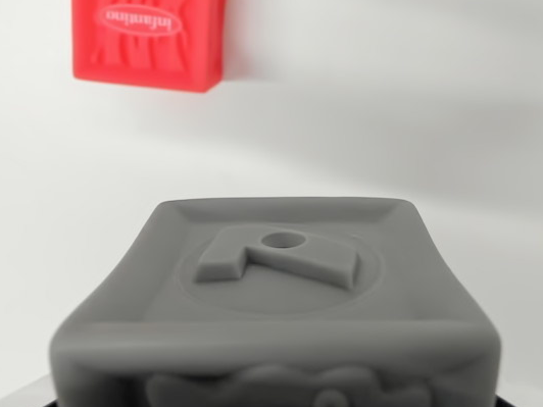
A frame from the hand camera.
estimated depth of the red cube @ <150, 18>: 206 millimetres
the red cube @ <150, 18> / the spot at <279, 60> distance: 73 millimetres
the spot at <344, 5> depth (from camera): 249 millimetres
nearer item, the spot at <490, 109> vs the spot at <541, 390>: The spot at <490, 109>
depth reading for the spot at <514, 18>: 246 millimetres
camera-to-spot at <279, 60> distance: 258 millimetres
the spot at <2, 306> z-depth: 309 millimetres
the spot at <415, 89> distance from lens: 259 millimetres
